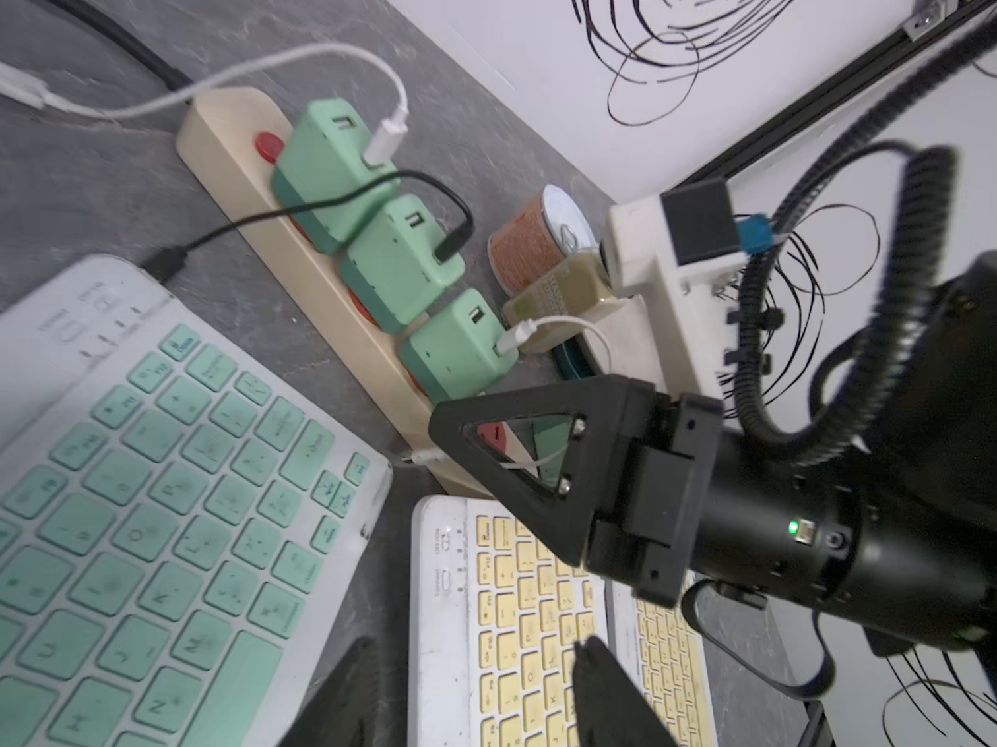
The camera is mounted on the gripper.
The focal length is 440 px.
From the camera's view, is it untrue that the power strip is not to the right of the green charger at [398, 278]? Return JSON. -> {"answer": "no"}
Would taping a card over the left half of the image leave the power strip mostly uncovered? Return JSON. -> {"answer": "no"}
